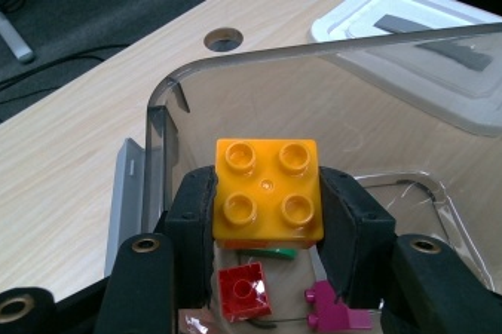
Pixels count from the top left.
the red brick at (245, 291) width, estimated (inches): 1.2
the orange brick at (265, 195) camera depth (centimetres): 10.0
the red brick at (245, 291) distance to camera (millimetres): 221
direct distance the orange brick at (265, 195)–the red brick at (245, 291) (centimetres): 14.1
